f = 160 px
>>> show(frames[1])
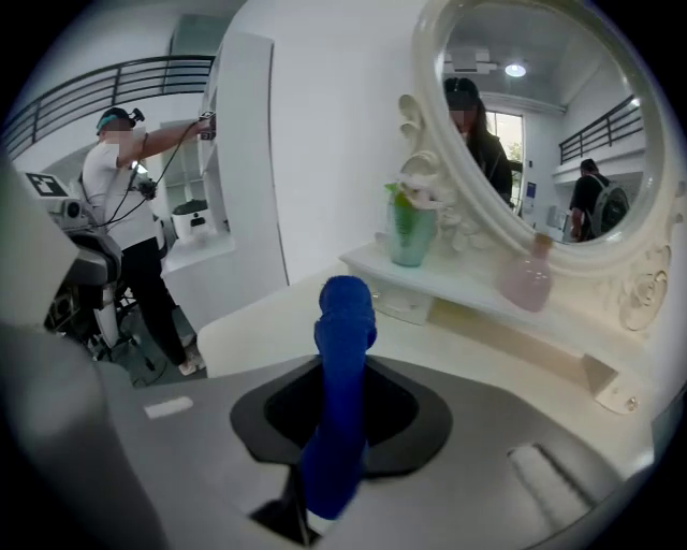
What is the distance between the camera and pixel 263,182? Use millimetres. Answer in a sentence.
The distance between the camera and pixel 263,182 comes out to 676 mm.
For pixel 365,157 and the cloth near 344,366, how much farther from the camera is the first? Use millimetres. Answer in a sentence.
The front-to-back separation from the cloth near 344,366 back to pixel 365,157 is 293 mm.
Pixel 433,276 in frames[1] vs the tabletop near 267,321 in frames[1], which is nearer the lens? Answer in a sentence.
In the comparison between pixel 433,276 in frames[1] and the tabletop near 267,321 in frames[1], the closer to the camera is pixel 433,276 in frames[1].
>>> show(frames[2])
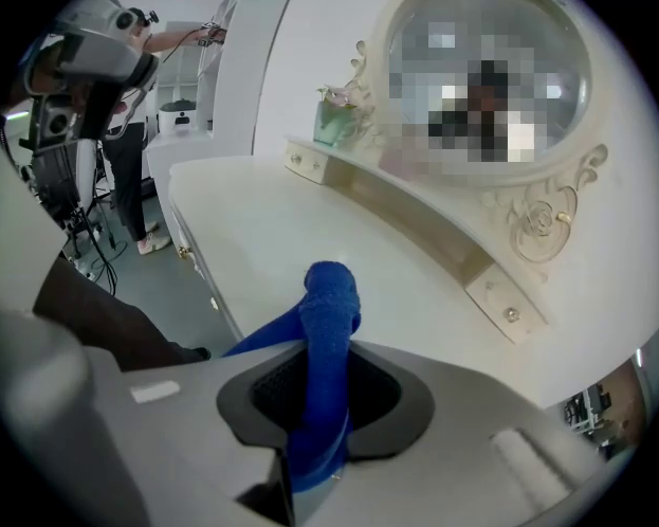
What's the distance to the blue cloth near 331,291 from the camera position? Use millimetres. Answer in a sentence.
The blue cloth near 331,291 lies at roughly 101 mm from the camera.
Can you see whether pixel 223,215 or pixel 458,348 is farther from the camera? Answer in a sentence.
From the camera's viewpoint, the farther of pixel 223,215 and pixel 458,348 is pixel 223,215.
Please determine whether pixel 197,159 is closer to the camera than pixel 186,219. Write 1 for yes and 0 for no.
0
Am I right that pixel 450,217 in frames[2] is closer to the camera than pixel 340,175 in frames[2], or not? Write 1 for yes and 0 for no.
1
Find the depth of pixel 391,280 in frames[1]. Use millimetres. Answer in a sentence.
Relative to the camera, pixel 391,280 in frames[1] sits at a depth of 251 mm.
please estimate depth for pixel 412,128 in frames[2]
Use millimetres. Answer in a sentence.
From where the picture was taken, pixel 412,128 in frames[2] is about 230 mm away.
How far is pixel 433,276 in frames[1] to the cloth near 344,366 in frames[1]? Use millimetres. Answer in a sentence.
Pixel 433,276 in frames[1] and the cloth near 344,366 in frames[1] sit about 226 mm from each other.
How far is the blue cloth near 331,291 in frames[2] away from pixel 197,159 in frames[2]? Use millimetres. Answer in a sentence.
Measured point to point, the blue cloth near 331,291 in frames[2] and pixel 197,159 in frames[2] are 1073 mm apart.
